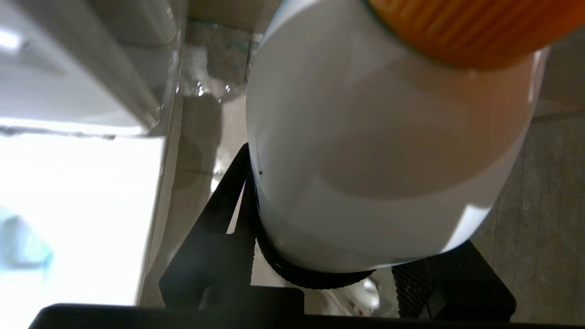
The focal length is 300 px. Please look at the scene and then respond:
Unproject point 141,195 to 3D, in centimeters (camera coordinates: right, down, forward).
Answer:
(-14.4, 2.9, 27.7)

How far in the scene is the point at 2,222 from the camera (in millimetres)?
248

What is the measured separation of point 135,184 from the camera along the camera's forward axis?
27.6cm

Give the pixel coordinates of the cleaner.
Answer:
(388, 151)

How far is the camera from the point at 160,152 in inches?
11.34

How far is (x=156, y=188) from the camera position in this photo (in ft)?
0.92

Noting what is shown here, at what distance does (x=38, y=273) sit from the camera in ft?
0.83

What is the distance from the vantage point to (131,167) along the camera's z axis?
27.5 centimetres

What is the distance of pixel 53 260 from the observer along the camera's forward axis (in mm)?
255

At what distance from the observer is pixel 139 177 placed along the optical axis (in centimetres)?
27.8
